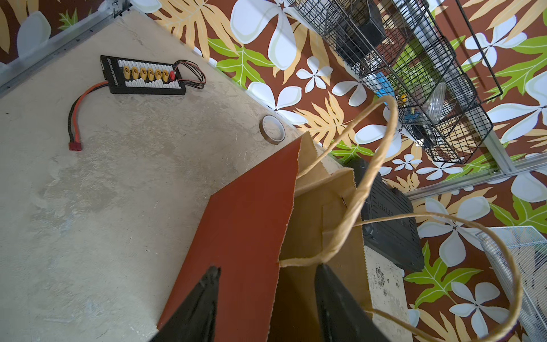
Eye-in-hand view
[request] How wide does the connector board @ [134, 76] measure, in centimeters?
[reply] Best guess: 7.0 centimeters.
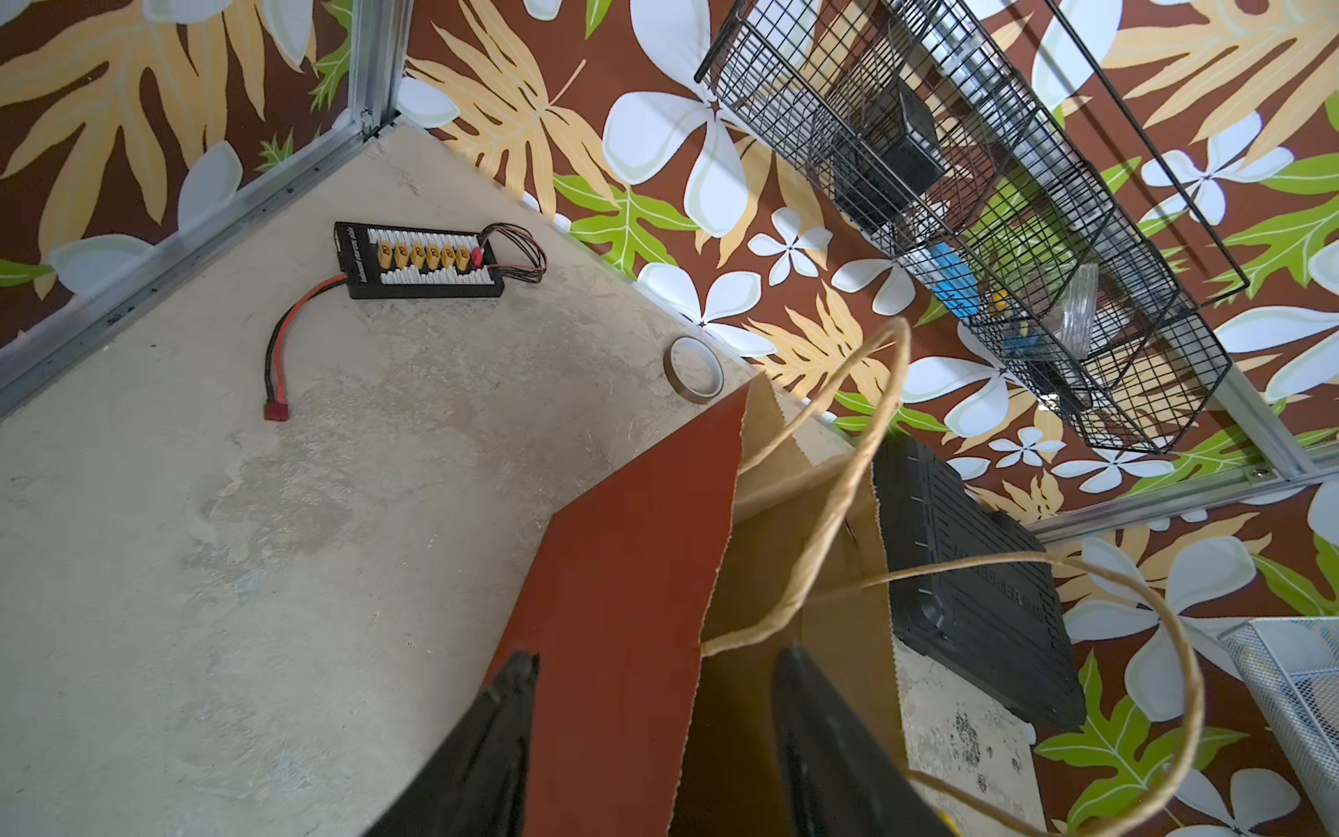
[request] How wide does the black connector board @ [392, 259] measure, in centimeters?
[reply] Best guess: 7.0 centimeters.
